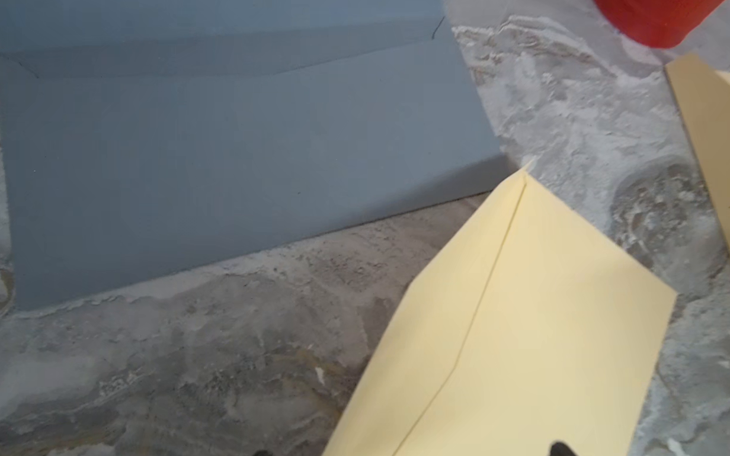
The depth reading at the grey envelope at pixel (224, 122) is 0.20 m.
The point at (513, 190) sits 0.21 m from the camera.
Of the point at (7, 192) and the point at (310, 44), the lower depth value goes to the point at (7, 192).
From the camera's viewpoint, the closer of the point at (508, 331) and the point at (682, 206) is the point at (508, 331).
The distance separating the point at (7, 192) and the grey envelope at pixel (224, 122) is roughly 0.08 m.
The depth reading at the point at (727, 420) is 0.18 m.
